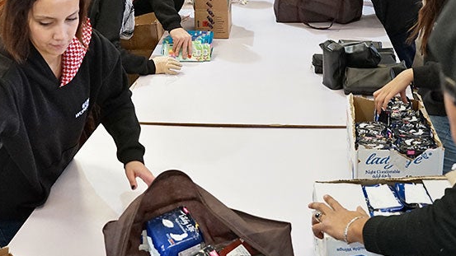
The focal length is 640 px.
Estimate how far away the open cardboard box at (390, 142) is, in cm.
173.4
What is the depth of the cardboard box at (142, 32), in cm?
327.1
